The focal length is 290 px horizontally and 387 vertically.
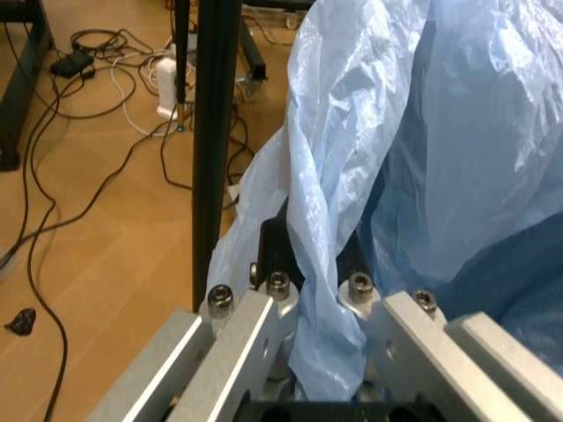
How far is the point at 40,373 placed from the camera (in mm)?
600

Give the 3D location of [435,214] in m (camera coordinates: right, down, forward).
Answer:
(0.071, 0.001, 0.130)

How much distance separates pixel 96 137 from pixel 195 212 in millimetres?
866

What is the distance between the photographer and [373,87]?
108mm

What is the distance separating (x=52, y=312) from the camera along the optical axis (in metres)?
0.672

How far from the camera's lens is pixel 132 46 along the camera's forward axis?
1.471m

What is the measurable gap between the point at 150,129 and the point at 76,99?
33.7 centimetres

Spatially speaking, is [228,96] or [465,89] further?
[228,96]

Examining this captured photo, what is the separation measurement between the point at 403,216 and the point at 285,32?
1.971 meters

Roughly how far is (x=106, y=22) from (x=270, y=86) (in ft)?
3.247

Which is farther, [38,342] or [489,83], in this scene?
[38,342]

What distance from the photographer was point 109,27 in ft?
5.105

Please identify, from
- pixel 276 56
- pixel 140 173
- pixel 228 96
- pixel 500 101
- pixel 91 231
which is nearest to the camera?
pixel 500 101

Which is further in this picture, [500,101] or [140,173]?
[140,173]

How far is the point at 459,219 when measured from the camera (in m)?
0.126

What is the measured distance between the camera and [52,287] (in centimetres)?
70.4

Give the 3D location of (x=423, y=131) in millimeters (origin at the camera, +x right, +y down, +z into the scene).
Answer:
(65, -27, 128)

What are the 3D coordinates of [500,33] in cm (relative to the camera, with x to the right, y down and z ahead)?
(8.7, -5.2, 11.2)

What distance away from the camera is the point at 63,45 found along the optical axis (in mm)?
1378

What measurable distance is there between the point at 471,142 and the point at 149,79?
1.444 metres

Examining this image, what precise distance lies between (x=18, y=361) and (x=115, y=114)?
0.752 metres

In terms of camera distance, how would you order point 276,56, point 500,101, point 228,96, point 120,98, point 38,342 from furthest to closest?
1. point 276,56
2. point 120,98
3. point 38,342
4. point 228,96
5. point 500,101

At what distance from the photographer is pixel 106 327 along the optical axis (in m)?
0.672
